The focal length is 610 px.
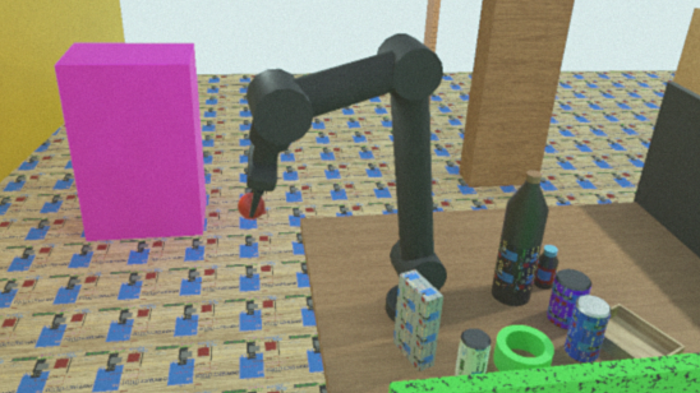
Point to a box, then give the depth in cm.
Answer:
(417, 319), 115.8 cm

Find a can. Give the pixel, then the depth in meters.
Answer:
(586,328), 1.189 meters

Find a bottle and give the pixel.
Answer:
[547,268]

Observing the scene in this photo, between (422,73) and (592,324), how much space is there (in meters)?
0.588

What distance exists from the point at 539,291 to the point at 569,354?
21.0 centimetres

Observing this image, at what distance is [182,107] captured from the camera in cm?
283.1

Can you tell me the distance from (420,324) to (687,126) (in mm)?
964

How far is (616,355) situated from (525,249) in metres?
0.270

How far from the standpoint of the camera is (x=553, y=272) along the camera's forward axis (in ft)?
4.635

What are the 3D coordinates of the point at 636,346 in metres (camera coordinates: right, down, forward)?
(0.593, 0.309, 1.275)

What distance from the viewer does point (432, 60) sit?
3.338 ft

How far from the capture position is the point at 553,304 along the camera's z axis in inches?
51.60

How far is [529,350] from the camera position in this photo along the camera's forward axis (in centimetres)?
125.1

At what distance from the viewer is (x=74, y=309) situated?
265.3 centimetres

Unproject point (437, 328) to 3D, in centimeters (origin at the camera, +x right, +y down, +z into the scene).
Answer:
(16.5, 24.7, 116.2)

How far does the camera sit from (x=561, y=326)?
131.3cm

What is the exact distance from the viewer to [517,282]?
1345mm

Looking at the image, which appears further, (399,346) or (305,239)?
(305,239)
